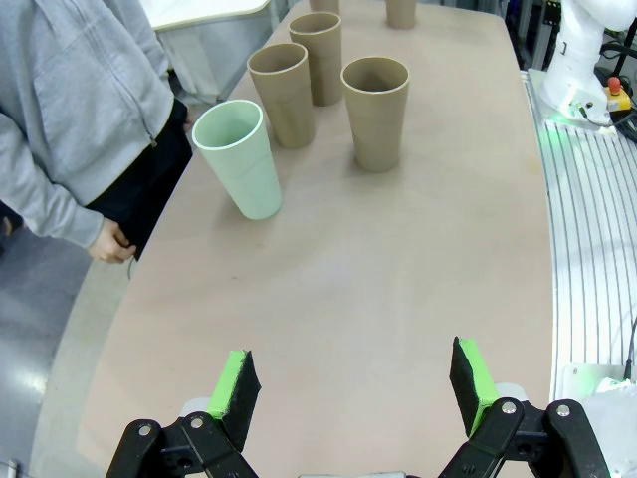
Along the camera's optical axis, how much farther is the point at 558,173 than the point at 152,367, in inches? 9.3 inches
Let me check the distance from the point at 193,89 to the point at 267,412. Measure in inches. 90.9 inches
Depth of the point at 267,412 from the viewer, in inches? 15.2 inches
